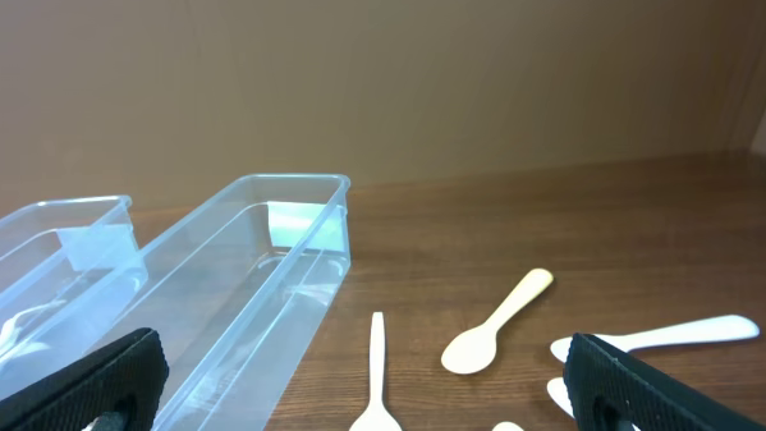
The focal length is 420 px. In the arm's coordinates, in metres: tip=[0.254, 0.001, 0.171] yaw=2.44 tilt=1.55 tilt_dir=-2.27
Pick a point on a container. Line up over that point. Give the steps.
Container: pixel (230, 284)
Spot straight below the gripper: below the picture
Error right in the picture ≈ -0.159 m
Error up in the picture ≈ 0.272 m
Picture right, in the arm's axes = (cos(yaw), sin(yaw)) = (cos(2.44), sin(2.44)) = (-0.764, 0.645)
Picture up, in the arm's axes = (-sin(yaw), cos(yaw)) = (-0.645, -0.764)
Move = error right × picture right + error up × picture up = -0.159 × (-0.764, 0.645) + 0.272 × (-0.645, -0.764) = (-0.054, -0.310) m
New position = tip + move = (0.254, 0.001) + (-0.054, -0.310) = (0.200, -0.309) m
Length of the move = √((-0.054)² + (-0.310)²) = 0.315 m
Lined up already (within 0.02 m)? 0.315 ≥ 0.02, so no
